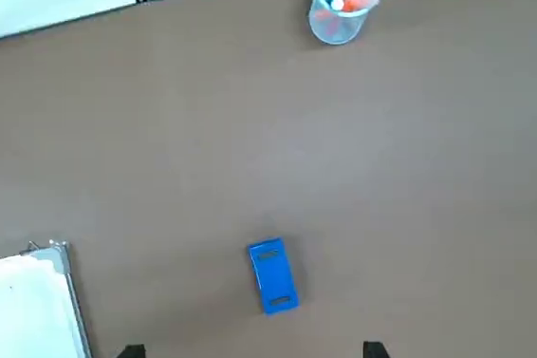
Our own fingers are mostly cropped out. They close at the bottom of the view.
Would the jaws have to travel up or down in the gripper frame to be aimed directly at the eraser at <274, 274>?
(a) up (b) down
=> b
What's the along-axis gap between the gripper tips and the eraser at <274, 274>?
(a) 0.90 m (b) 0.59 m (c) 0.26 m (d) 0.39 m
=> d
